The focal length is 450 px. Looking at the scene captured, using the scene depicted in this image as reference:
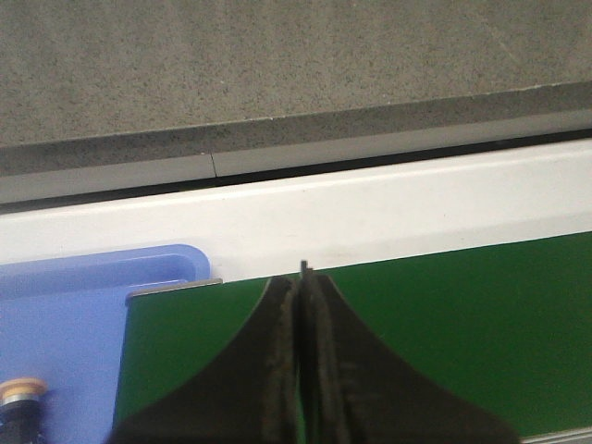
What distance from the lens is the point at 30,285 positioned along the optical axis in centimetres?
44.3

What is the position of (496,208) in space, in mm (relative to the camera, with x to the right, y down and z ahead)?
(219, 8, 501)

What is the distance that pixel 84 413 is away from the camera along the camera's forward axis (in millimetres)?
375

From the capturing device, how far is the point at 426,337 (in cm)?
33.4

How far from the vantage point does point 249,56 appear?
57.3 centimetres

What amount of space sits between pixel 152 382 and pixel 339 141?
0.327m

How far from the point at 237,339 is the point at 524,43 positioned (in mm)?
589

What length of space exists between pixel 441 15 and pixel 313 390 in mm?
626

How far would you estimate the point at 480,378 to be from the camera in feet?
1.023

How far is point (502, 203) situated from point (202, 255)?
0.329 meters

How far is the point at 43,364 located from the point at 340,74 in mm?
423

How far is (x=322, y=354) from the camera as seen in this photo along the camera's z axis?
8.2cm

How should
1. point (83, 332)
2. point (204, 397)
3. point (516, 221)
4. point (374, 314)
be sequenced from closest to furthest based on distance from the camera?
point (204, 397) < point (374, 314) < point (83, 332) < point (516, 221)

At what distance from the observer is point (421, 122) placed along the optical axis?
51.6 cm

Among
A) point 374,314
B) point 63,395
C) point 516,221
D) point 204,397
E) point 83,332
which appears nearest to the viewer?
point 204,397

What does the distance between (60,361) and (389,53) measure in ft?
1.582

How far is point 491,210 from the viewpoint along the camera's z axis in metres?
0.499

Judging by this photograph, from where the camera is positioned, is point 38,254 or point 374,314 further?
point 38,254

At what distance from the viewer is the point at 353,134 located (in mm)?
516

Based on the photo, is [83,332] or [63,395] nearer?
[63,395]

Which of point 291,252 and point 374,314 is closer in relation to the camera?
point 374,314

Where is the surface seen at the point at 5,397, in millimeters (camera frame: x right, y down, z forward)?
(-226, 152, 353)

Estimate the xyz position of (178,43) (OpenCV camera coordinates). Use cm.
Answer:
(-15.6, -21.0, 60.5)
